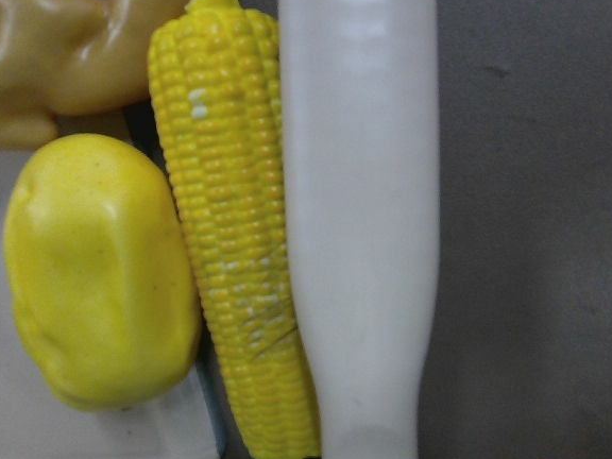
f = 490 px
Distance from pixel [122, 394] to pixel [425, 16], in cm? Roughly is fine. Number only.
15
Is pixel [152, 381] nearer to the camera than pixel [391, 424], or the other way round?
pixel [391, 424]
Say which is nearer to the lens: pixel [252, 339] or pixel [371, 367].
pixel [371, 367]
From where this photo was taken, how far away is pixel [282, 219], in cm? Roughly is fine. Number only.
15
Say the depth of pixel [122, 394]. Answer in cm. Roughly is fine. Number only.
17
How far is pixel [152, 381] located from pixel [371, 367], in cm? Roughly is fine. Number only.
9
